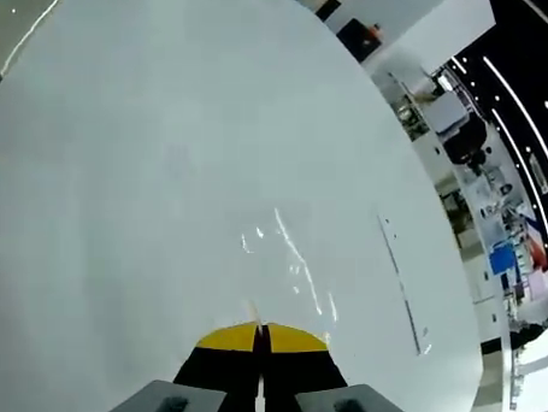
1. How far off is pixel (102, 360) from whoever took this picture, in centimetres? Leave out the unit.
12.4
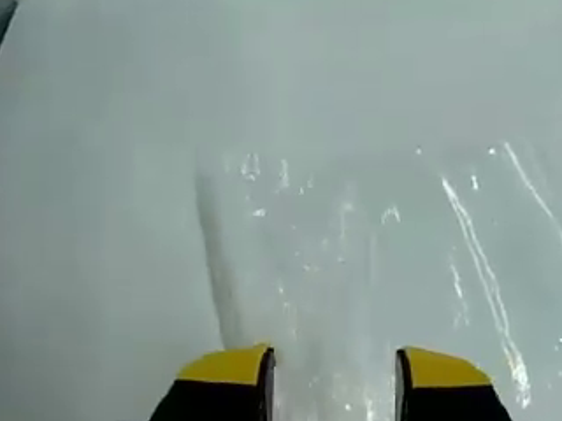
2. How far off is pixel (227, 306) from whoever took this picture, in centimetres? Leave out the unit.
15.8
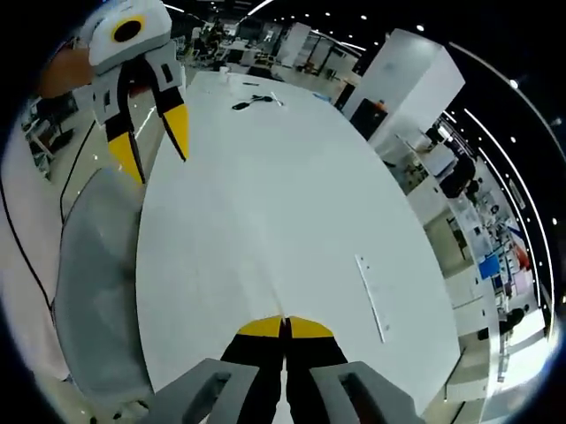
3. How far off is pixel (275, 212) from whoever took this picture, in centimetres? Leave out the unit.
50.3
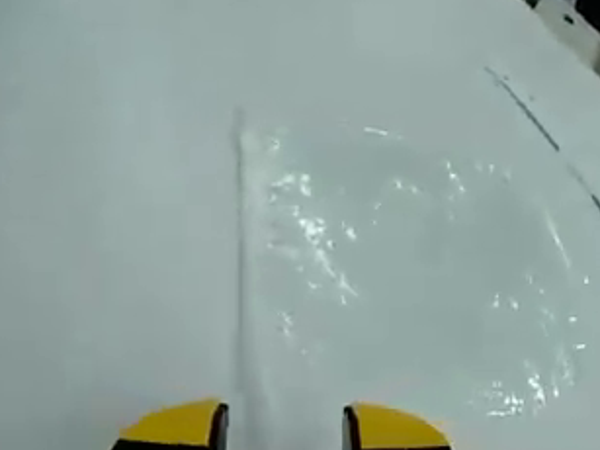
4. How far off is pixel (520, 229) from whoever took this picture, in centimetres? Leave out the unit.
23.9
